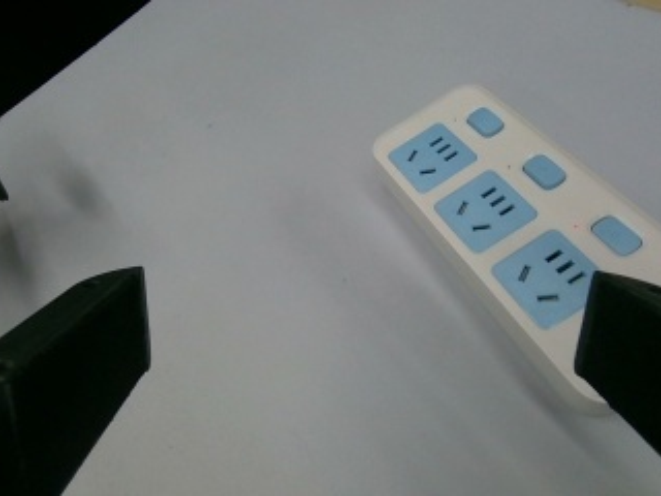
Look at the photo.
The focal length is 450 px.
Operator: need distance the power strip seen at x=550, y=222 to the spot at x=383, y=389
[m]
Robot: 0.106 meters
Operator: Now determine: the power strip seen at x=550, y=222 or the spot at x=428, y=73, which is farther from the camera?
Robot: the spot at x=428, y=73
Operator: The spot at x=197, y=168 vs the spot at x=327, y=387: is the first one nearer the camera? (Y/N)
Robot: N
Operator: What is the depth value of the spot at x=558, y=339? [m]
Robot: 0.174 meters
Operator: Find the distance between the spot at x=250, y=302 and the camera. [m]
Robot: 0.257 meters
